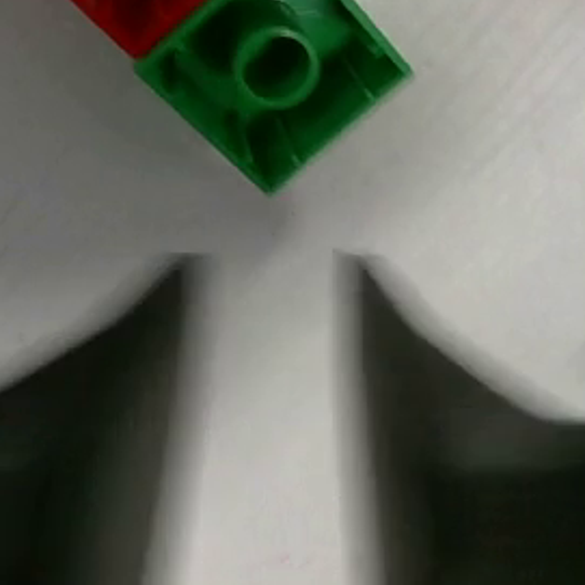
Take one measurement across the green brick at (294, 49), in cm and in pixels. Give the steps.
Physical size ≈ 3.1 cm
Opposite edges: (200, 133), (350, 0)
Apparent size = sqrt((350 - 200)^2 + (133 - 0)^2) = 200 px
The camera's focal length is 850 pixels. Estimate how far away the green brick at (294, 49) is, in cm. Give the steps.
Distance = focal length * physical size / apparent size = 850 * 3.1 / 200 = 13.2 cm
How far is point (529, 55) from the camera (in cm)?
16.5
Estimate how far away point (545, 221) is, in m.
0.185
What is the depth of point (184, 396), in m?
0.189
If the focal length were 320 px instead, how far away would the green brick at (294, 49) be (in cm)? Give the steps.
Distance = focal length * physical size / apparent size = 320 * 3.1 / 200 = 5.0 cm
